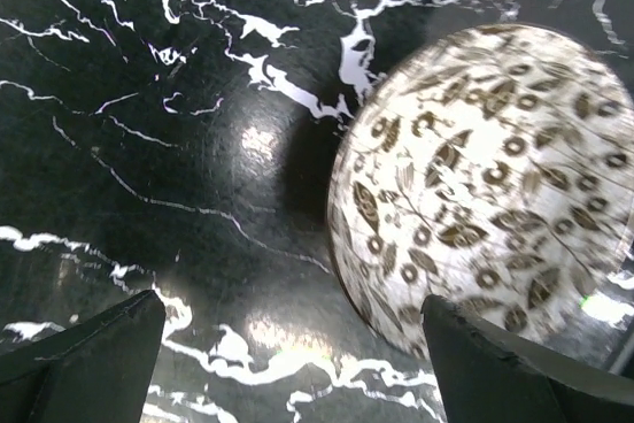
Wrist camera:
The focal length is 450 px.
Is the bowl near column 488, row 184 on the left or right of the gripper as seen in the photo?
Right.
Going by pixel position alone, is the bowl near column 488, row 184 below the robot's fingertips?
No.
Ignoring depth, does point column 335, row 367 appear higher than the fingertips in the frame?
No.
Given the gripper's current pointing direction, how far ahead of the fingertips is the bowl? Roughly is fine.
6 centimetres.
